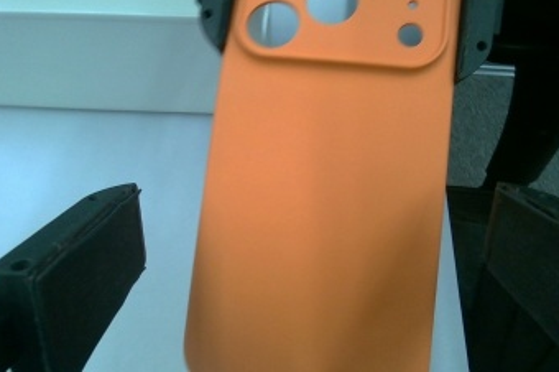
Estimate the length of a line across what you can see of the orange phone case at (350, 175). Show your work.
True size ≈ 6.8 cm
Edges: (209, 163), (445, 184)
Size in the image = √((445 - 209)² + (184 - 163)²) = 237 px
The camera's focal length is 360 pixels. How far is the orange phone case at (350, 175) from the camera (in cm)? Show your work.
Distance = focal length × true size / size in the image = 360 × 6.8 / 237 = 10.3 cm
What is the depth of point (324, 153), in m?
0.10
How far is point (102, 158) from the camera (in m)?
0.27
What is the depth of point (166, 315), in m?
0.21
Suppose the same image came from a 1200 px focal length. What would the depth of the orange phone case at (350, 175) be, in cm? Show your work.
Distance = focal length × true size / size in the image = 1200 × 6.8 / 237 = 34.4 cm
